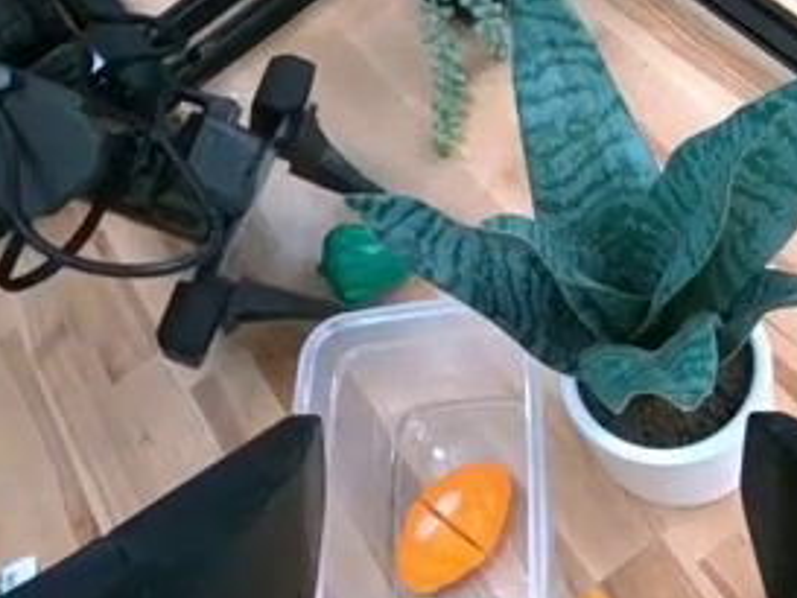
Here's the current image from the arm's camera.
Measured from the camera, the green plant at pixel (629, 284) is 38.4 cm away.
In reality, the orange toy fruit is 4.6 cm wide.
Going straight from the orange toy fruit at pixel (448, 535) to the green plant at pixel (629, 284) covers 16.8 cm.
